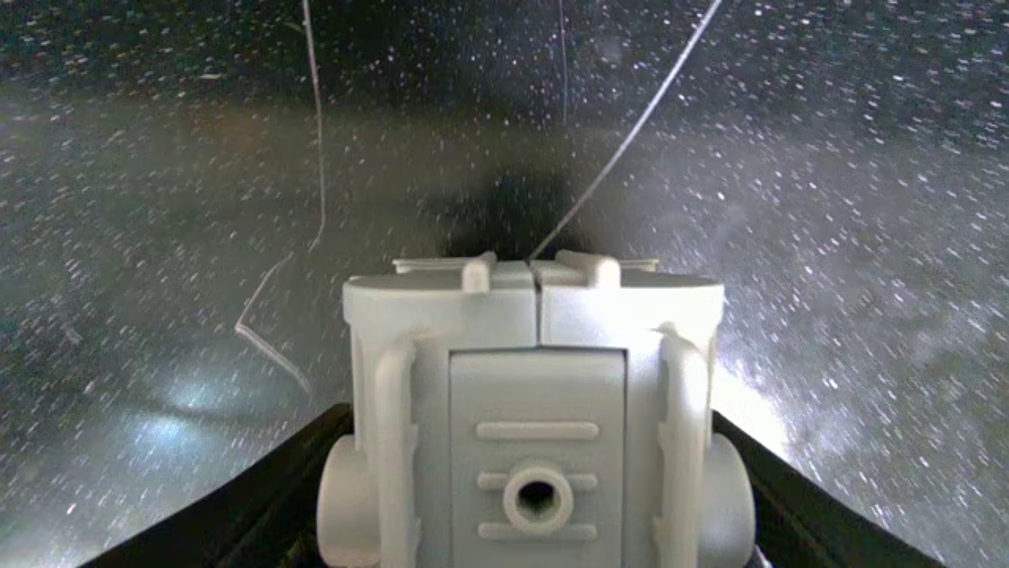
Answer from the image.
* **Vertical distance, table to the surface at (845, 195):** 0.0 centimeters
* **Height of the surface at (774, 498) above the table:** 5.9 centimeters
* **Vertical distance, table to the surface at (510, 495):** 6.0 centimeters
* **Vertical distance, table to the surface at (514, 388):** 5.6 centimeters
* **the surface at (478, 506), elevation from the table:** 5.8 centimeters
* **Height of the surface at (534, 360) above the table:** 5.5 centimeters
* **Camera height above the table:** 12.3 centimeters
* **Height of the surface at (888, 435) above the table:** 0.0 centimeters
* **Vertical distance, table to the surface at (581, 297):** 5.3 centimeters
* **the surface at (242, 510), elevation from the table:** 6.4 centimeters
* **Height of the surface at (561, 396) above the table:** 5.6 centimeters
